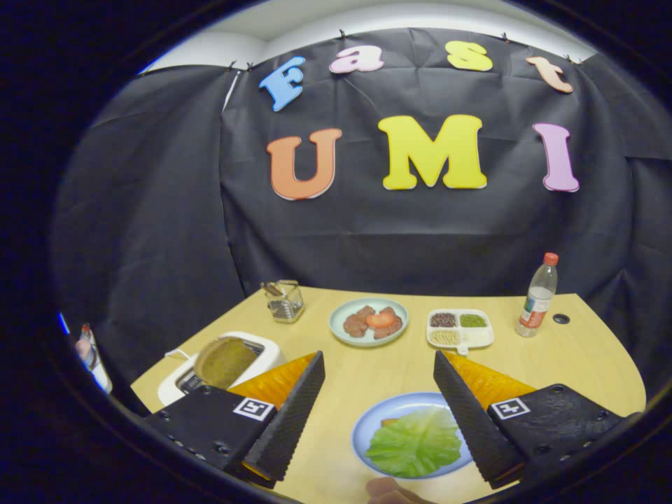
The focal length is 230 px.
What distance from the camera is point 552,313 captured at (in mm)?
384

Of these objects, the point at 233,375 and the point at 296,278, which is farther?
the point at 296,278

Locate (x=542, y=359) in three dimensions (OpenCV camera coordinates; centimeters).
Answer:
(41.2, 26.7, 26.3)

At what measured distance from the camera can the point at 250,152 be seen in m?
0.84

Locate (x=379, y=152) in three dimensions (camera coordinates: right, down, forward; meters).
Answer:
(0.130, -0.395, 0.696)

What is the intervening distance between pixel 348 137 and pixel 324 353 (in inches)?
30.53

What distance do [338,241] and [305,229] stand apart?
141 mm

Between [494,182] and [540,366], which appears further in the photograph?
[494,182]

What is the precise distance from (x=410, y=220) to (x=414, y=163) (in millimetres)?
229

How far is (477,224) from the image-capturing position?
636mm

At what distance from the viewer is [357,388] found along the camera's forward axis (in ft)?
1.11

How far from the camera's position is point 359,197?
2.508 ft

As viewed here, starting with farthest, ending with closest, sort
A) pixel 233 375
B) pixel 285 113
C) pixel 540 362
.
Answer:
pixel 285 113 > pixel 540 362 > pixel 233 375

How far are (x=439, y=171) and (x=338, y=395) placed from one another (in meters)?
0.76

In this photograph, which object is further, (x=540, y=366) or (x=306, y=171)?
(x=306, y=171)

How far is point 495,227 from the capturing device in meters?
0.61

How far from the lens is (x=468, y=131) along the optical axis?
55.3 centimetres

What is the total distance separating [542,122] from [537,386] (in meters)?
0.94

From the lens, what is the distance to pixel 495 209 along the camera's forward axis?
595 millimetres

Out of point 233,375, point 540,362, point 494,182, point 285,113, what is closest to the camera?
point 233,375

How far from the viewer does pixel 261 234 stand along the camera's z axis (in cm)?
92.1

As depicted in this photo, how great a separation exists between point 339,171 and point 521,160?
64.9 cm

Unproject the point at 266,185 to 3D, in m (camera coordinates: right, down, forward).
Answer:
(-0.303, -0.310, 0.876)
